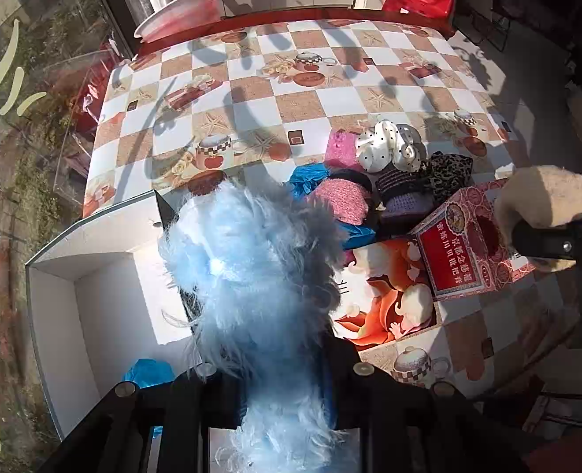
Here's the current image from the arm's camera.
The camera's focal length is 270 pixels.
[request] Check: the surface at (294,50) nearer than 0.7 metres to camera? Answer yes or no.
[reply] Yes.
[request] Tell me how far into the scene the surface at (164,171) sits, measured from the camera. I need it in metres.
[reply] Approximately 0.343 metres.
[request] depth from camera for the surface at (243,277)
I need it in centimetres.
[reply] Approximately 8.0 centimetres.
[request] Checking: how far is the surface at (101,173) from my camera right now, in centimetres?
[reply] Approximately 34.5 centimetres.
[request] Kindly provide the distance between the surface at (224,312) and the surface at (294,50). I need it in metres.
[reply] Approximately 0.507 metres.
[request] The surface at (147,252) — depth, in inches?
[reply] Approximately 11.9 inches.
